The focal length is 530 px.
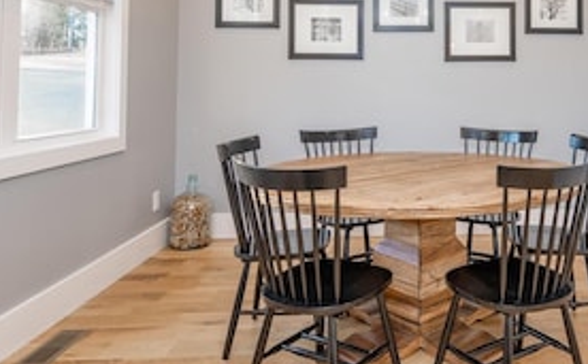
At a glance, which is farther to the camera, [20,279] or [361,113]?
[361,113]

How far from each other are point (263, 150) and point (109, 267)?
1191 mm

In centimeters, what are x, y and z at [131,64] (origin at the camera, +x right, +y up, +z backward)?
(-90, 72, -342)

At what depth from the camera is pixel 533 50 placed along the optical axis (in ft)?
11.5

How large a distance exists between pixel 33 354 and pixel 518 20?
10.9 feet

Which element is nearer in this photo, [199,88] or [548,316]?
[548,316]

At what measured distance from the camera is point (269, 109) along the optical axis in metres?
3.93

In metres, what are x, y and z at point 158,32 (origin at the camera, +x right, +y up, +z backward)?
(-0.82, 1.00, -3.70)

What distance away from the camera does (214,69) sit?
3.96 meters

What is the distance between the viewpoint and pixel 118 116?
335 centimetres

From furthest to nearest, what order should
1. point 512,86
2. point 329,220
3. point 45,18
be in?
point 512,86 > point 45,18 > point 329,220

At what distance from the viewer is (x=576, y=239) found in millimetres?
1630

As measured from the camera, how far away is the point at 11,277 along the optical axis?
264 cm

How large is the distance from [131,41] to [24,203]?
118 cm

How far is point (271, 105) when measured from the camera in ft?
12.9

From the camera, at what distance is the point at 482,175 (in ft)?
7.07

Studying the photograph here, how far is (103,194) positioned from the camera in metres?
3.25

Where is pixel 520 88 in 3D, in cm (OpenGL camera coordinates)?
(168, 69, -357)

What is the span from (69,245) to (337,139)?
55.9 inches

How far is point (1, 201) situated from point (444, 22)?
107 inches

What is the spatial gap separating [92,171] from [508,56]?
270 centimetres

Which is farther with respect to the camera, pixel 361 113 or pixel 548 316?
pixel 361 113

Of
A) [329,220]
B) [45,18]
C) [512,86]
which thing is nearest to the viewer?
[329,220]
